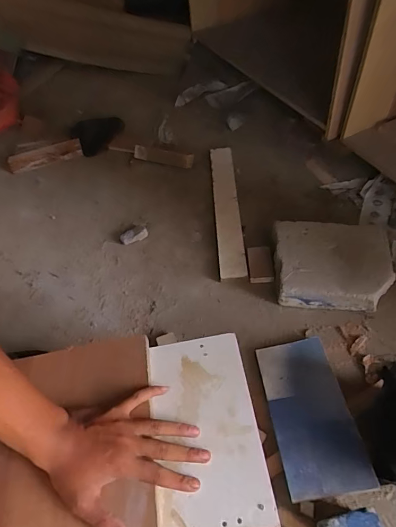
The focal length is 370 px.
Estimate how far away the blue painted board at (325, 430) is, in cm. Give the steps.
Edge pixels: (296, 340), (335, 497)
Real size ≈ 28.6 cm
Apparent size = √((335 − 296)² + (497 − 340)²) = 162 px
Depth = focal length × real size ÷ apparent size = 370 × 28.6 ÷ 162 = 65.3 cm
